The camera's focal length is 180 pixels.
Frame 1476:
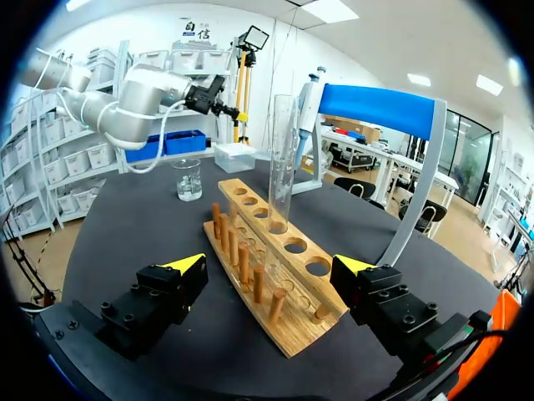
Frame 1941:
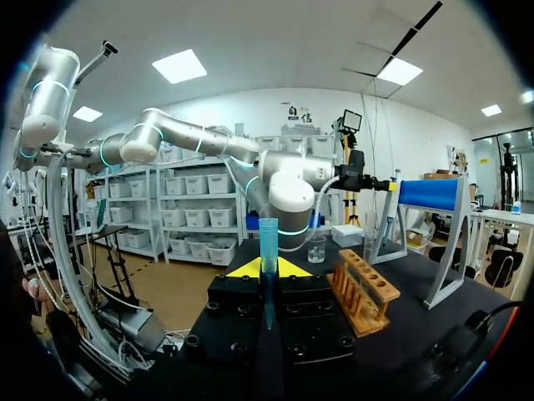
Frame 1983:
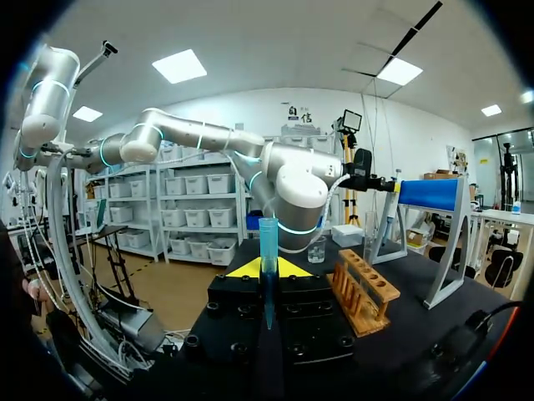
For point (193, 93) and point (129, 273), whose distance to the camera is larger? Farther: point (193, 93)
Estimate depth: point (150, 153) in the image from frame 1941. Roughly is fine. It's about 0.46 m away.
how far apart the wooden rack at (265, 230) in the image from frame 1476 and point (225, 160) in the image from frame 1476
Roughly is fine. About 0.40 m, straight-line.
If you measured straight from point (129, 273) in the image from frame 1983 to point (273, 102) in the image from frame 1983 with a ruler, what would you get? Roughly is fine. Around 3.23 m.
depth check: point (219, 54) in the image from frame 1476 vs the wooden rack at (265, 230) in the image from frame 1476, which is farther Point (219, 54) in the image from frame 1476 sits farther back.
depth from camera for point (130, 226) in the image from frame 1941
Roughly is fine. I'd estimate 2.08 m.
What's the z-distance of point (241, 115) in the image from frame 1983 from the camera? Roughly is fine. It's roughly 2.52 m from the lens.
